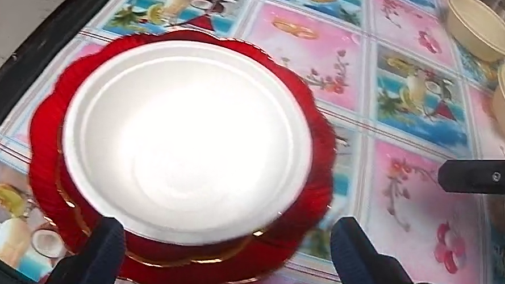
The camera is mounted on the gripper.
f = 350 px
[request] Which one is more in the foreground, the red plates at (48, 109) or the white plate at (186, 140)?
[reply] The red plates.
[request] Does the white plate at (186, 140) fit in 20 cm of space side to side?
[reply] Yes.
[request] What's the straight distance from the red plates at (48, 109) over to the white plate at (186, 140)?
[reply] 10.7 cm.
